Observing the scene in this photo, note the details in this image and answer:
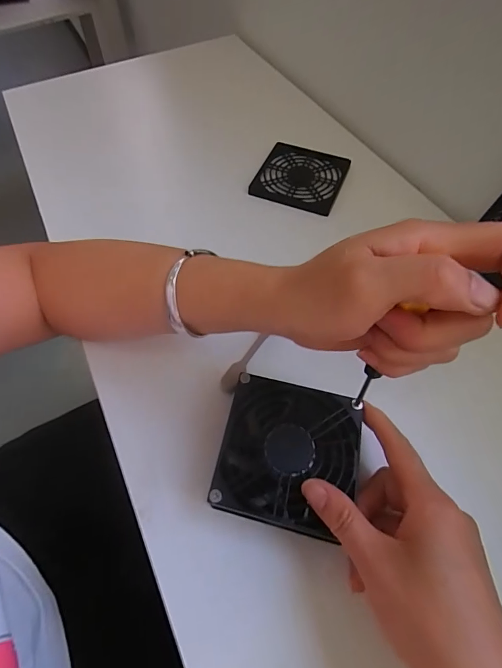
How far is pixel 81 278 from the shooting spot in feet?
0.904

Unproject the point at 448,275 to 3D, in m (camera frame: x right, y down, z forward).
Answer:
(0.079, -0.024, 0.160)

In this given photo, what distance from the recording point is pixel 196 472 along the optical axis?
29.7 cm

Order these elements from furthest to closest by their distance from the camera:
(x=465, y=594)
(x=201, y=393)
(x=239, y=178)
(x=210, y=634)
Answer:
(x=239, y=178) > (x=201, y=393) > (x=210, y=634) > (x=465, y=594)

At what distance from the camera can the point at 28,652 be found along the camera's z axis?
1.081ft

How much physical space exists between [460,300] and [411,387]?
0.192m

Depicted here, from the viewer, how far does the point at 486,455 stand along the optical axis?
0.319 metres

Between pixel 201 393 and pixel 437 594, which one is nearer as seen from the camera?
pixel 437 594

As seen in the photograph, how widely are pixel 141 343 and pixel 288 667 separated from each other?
0.239 m

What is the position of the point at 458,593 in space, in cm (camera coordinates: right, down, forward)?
(9.7, 12.1, 20.3)

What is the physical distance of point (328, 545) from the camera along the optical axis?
0.905 ft

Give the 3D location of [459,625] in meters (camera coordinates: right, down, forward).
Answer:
(0.093, 0.131, 0.196)

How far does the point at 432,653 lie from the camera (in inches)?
7.67

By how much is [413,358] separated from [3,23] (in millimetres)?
1554

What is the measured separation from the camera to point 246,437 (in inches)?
11.10

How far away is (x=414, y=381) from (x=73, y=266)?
11.46 inches

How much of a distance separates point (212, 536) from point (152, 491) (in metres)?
0.052

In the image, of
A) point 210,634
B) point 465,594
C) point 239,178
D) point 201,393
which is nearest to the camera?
point 465,594

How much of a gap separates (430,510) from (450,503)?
0.044 feet

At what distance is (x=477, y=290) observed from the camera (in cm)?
16.3

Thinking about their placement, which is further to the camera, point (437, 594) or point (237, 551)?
point (237, 551)

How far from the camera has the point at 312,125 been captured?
722 millimetres

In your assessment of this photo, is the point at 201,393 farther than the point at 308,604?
Yes
